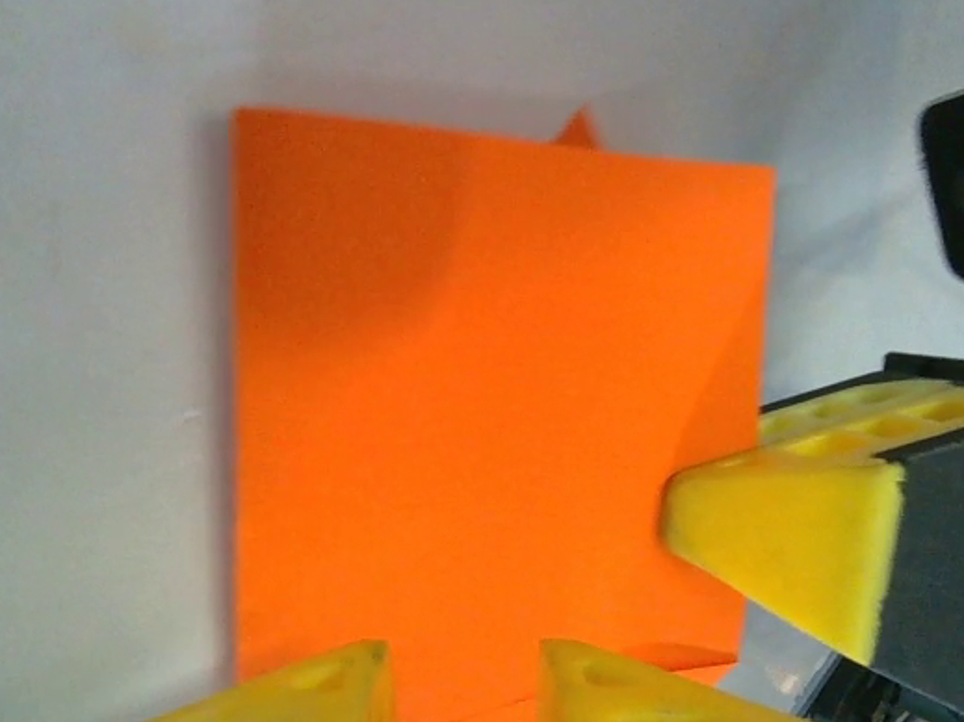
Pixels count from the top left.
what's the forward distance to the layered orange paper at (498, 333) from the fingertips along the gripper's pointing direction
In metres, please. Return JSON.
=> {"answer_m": 0.037}
